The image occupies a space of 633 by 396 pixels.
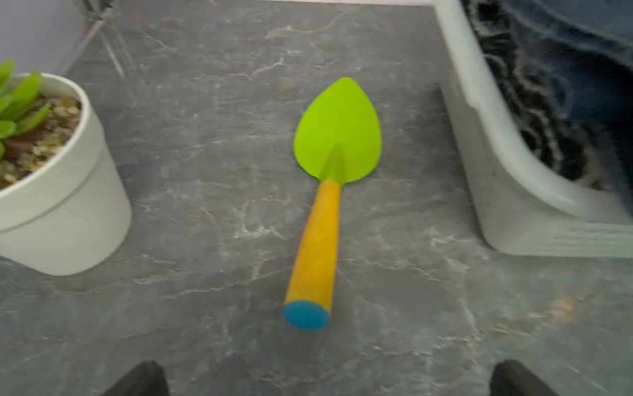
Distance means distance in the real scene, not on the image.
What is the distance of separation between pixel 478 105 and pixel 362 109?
0.461ft

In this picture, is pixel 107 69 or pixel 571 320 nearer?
pixel 571 320

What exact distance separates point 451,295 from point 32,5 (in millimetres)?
477

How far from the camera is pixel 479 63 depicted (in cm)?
18.2

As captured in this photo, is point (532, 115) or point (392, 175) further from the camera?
point (392, 175)

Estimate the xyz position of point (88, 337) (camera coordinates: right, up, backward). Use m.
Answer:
(-0.132, -0.075, -0.202)

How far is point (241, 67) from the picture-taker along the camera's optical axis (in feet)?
1.136

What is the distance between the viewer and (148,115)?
30.5 cm

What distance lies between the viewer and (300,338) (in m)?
0.203

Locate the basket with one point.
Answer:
[495, 191]

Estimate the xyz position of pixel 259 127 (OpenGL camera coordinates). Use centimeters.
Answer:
(-5.0, 5.8, -29.8)

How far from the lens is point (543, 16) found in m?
0.144

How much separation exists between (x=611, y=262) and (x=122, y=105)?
0.406m

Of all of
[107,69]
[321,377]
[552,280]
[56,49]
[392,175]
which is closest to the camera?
[321,377]

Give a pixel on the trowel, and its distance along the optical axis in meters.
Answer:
[330, 202], 0.232 meters

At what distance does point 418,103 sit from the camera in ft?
1.045

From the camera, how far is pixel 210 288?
218 millimetres

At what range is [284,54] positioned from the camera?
1.181ft

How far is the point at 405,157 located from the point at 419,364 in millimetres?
148
